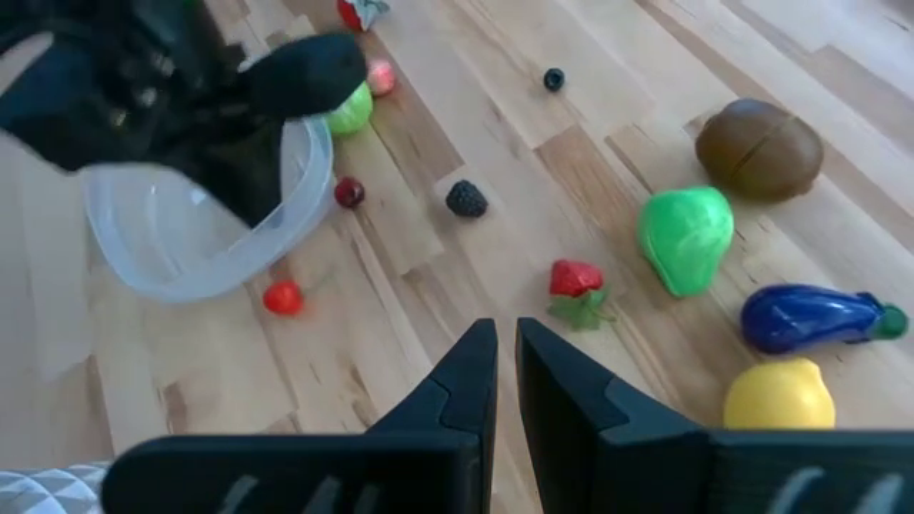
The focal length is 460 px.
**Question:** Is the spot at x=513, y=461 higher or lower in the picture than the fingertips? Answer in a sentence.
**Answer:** In the picture, the spot at x=513, y=461 appears lower than the fingertips.

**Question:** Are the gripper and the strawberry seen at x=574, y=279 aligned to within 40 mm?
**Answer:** no

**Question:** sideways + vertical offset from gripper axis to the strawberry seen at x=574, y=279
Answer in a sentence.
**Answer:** To line the gripper up with the strawberry seen at x=574, y=279 in its own frame, it should move 51 mm right and 47 mm down.

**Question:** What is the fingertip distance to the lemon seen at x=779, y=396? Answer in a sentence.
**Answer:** From the end effector fingertips to the lemon seen at x=779, y=396 it is 181 mm.

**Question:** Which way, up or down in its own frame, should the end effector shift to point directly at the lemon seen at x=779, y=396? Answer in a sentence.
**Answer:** For pointing at the lemon seen at x=779, y=396, the required vertical shift in the gripper's frame is down.

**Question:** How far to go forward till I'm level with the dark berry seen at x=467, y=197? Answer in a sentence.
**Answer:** Measured along the approach axis, the fingertips are short of the dark berry seen at x=467, y=197 by 204 mm.

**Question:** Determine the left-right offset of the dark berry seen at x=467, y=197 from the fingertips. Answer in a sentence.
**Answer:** Laterally, the dark berry seen at x=467, y=197 lies away from the gripper tips by 9 mm left.

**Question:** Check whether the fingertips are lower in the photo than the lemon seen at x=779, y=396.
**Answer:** No.

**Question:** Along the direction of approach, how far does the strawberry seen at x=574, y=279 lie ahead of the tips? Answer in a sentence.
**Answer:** The forward offset of the strawberry seen at x=574, y=279 from the gripper's fingertips along the tool axis is 146 mm.

